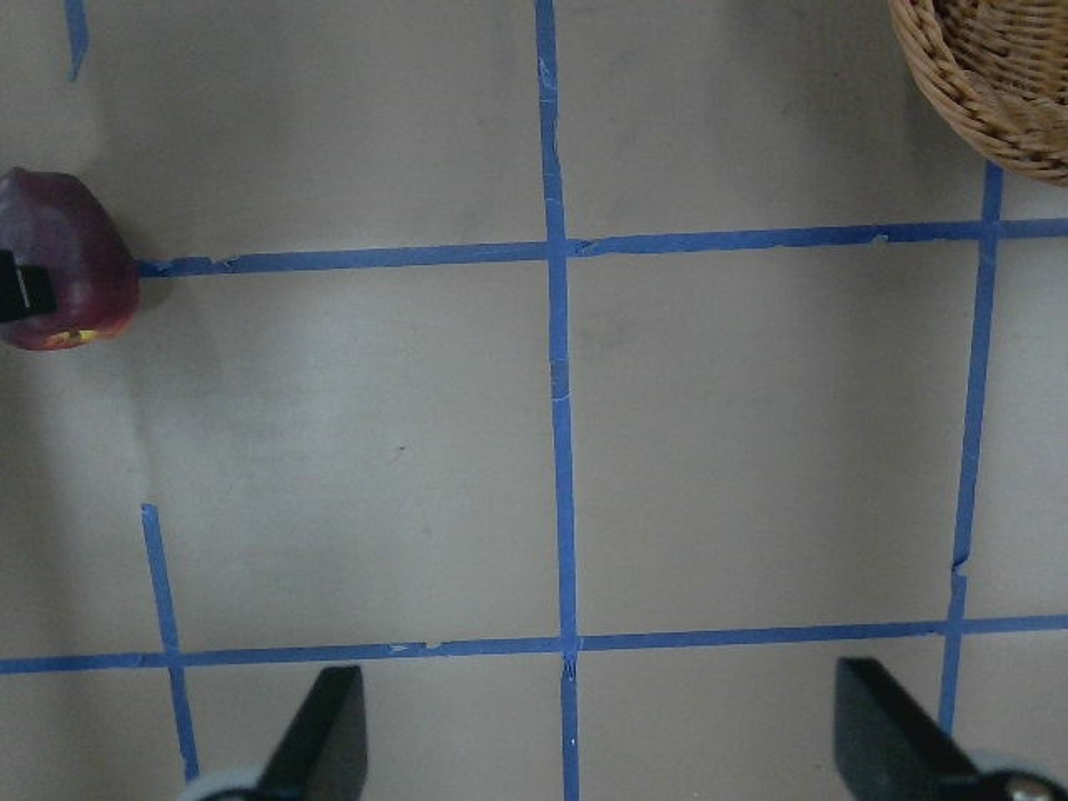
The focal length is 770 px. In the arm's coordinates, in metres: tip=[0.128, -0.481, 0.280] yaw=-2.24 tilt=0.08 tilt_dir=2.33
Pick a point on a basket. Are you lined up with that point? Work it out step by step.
Basket: pixel (988, 59)
Where the gripper would land: (565, 416)
Gap right in the picture: about 0.214 m
Gap up in the picture: about 0.186 m
Picture right, in the arm's axes = (cos(yaw), sin(yaw)) = (cos(-2.24), sin(-2.24)) = (-0.620, -0.784)
Picture up, in the arm's axes = (-sin(yaw), cos(yaw)) = (0.784, -0.620)
Move = gap right * picture right + gap up * picture up = 0.214 * (-0.620, -0.784) + 0.186 * (0.784, -0.620) = (0.013, -0.283) m
New position = tip + move = (0.128, -0.481) + (0.013, -0.283) = (0.141, -0.764) m
Length of the move = sqrt(0.013^2 + (-0.283)^2) = 0.283 m
Lined up (within 0.02 m)? 0.283 >= 0.02, so no
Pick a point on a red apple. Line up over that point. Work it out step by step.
Red apple: pixel (57, 229)
Where the gripper would land: (565, 416)
Gap right in the picture: about -0.247 m
Gap up in the picture: about 0.106 m
Picture right, in the arm's axes = (cos(yaw), sin(yaw)) = (cos(-2.24), sin(-2.24)) = (-0.620, -0.784)
Picture up, in the arm's axes = (-sin(yaw), cos(yaw)) = (0.784, -0.620)
Move = gap right * picture right + gap up * picture up = -0.247 * (-0.620, -0.784) + 0.106 * (0.784, -0.620) = (0.236, 0.128) m
New position = tip + move = (0.128, -0.481) + (0.236, 0.128) = (0.364, -0.353) m
Length of the move = sqrt(0.236^2 + 0.128^2) = 0.268 m
Lined up before moving (within 0.02 m)? 0.268 >= 0.02, so no
